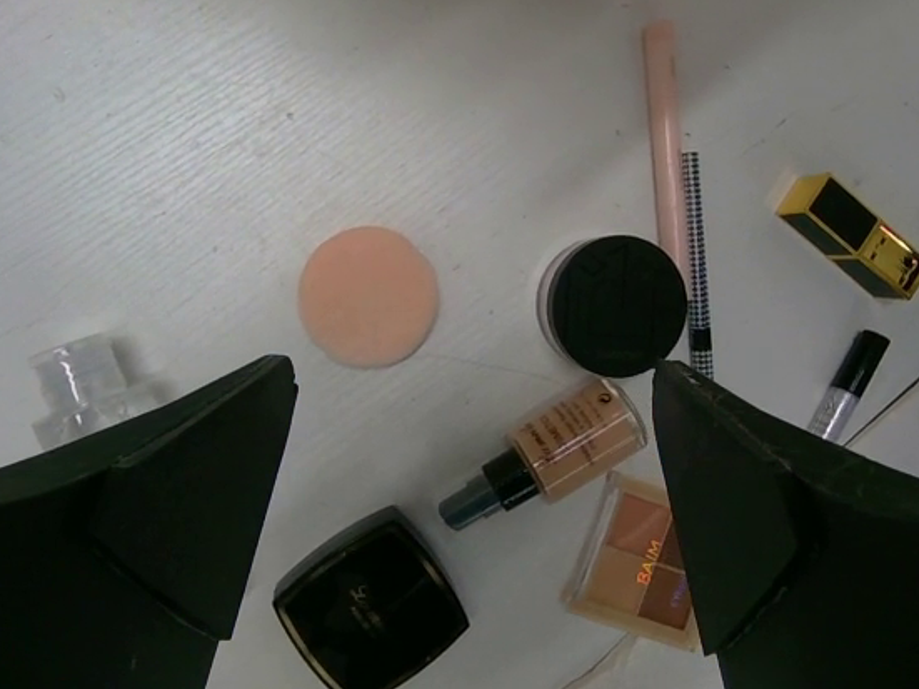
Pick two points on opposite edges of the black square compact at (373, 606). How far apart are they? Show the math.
Real size ≈ 6.7 cm
Endpoints: (301, 655), (437, 564)
Apparent size = √((437 − 301)² + (655 − 564)²) = 164 px
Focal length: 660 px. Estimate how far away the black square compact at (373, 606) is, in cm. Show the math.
Distance from the camera = focal length × real size ÷ apparent size = 660 × 6.7 ÷ 164 = 27.0 cm
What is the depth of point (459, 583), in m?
0.302
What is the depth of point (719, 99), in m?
0.316
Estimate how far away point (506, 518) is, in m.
0.305
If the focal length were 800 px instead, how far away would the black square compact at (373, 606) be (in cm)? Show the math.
Distance from the camera = focal length × real size ÷ apparent size = 800 × 6.7 ÷ 164 = 32.7 cm
